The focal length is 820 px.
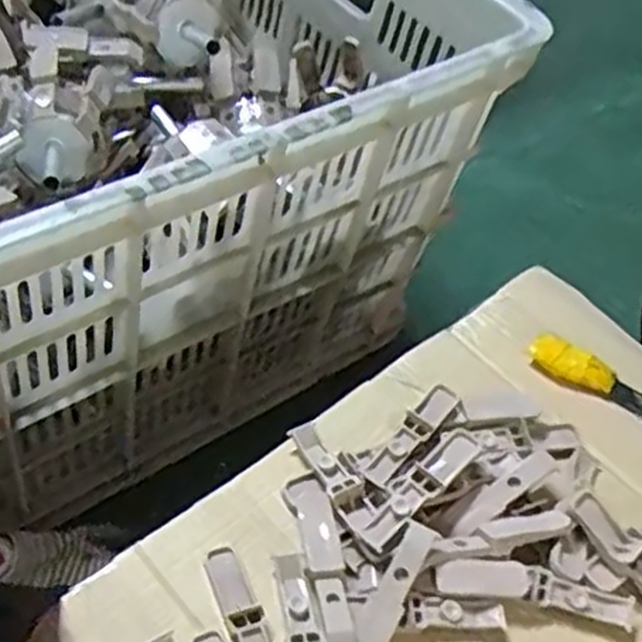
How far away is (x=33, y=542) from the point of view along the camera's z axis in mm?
705

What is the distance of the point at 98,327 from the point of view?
1.993 feet

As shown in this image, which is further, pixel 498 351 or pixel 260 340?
pixel 260 340

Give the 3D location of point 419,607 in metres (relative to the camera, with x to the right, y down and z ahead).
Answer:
(0.054, 0.166, 0.480)

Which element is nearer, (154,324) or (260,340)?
(154,324)

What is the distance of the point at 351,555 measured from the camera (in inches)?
19.52

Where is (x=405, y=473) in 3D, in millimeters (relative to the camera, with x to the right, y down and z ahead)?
(48, 93, 511)

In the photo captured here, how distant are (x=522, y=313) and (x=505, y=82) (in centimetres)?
19.3

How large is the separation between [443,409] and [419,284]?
0.672 metres

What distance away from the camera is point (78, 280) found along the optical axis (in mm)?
573

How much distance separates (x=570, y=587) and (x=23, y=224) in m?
0.385

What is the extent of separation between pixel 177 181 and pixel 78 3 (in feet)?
1.116

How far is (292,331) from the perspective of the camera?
2.680ft

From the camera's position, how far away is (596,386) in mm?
618

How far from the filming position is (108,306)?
1.953ft

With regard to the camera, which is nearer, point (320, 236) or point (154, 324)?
point (154, 324)

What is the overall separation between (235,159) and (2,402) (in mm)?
254

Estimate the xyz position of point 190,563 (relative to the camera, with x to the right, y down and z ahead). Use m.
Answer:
(-0.078, 0.143, 0.471)

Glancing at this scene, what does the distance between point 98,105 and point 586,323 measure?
1.345 ft

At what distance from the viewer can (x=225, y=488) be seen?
512mm

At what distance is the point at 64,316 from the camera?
57.2cm
